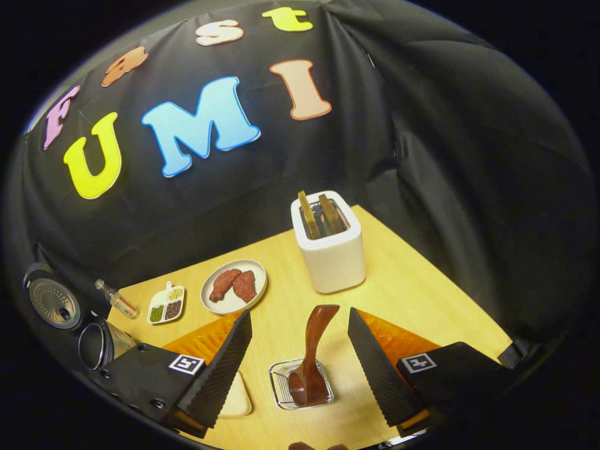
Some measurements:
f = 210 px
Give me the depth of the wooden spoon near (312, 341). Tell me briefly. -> That's 19.4 cm.
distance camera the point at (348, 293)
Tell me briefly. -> Roughly 39.7 cm from the viewpoint.
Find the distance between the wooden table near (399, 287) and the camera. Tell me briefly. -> The camera is 36.8 cm from the wooden table near (399, 287).
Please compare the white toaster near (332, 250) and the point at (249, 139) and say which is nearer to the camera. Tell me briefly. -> The white toaster near (332, 250) sits closer.
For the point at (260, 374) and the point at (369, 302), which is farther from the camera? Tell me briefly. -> The point at (369, 302), by depth.
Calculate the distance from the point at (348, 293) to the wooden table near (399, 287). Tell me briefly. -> Around 11.0 cm, point to point.
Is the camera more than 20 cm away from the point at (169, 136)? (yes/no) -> Yes.
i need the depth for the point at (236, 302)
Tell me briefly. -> 44.4 cm or so.
